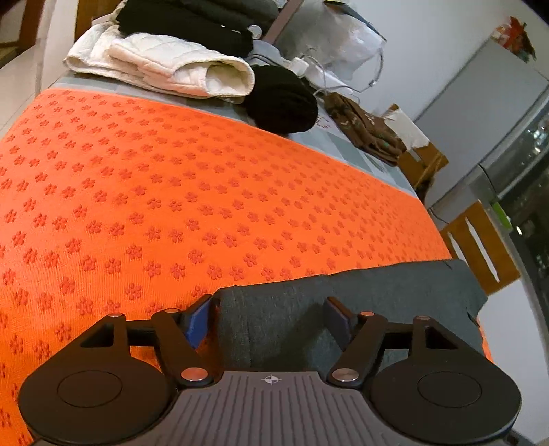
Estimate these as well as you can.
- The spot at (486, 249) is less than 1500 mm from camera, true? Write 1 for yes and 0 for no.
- 1
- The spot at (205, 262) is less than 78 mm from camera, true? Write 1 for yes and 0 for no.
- 0
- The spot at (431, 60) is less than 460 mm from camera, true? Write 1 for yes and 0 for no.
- 0
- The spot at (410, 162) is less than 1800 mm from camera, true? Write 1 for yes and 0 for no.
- 1
